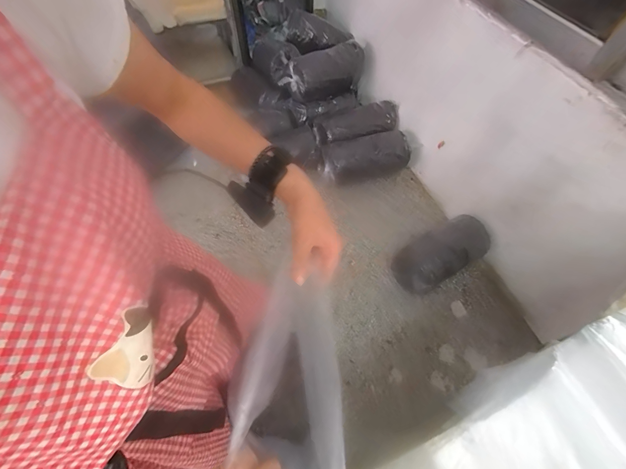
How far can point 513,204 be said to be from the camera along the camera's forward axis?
116.0 cm

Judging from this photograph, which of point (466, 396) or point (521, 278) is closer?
point (466, 396)

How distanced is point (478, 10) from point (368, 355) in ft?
4.278

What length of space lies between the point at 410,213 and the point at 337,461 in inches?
55.28

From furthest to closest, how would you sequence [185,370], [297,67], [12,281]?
[297,67]
[185,370]
[12,281]

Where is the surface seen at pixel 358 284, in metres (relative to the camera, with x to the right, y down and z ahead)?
(0.202, 0.224, 1.375)

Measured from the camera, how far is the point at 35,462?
0.638 feet

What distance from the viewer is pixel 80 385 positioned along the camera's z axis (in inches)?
8.07

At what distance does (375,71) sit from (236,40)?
79.0cm

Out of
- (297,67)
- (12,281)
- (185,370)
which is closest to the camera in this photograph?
(12,281)

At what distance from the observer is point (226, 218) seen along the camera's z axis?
1483mm

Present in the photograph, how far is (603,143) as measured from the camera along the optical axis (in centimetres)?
82.9

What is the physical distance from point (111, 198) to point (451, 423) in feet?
2.077

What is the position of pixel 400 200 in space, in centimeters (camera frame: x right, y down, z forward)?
(45.6, -17.8, 159.4)

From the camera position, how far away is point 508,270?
1298 mm

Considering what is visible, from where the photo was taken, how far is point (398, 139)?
155.5cm

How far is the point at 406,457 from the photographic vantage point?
0.514 meters

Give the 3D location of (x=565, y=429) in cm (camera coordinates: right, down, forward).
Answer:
(43.7, 33.8, 53.1)

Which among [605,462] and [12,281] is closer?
[12,281]

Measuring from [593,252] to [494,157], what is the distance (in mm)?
451

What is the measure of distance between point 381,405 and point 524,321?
0.683m

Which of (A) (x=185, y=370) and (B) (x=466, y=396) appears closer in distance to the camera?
(A) (x=185, y=370)

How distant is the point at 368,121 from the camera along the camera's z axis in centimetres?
166.5
